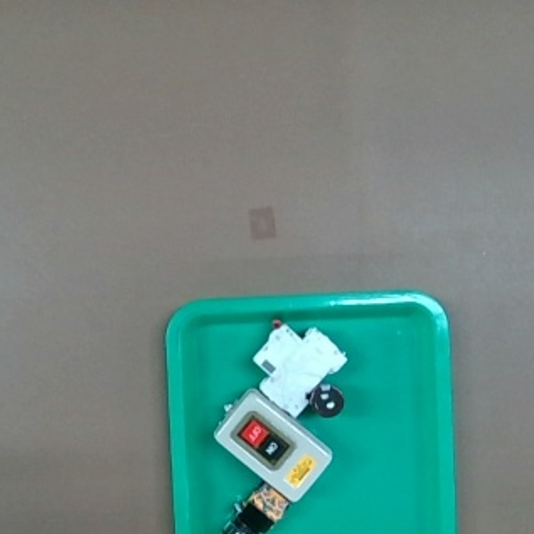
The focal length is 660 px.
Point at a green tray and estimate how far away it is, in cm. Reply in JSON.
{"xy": [374, 524], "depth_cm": 63.6}
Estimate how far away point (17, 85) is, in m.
0.631
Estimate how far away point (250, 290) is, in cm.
63.3
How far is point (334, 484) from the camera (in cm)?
63.6
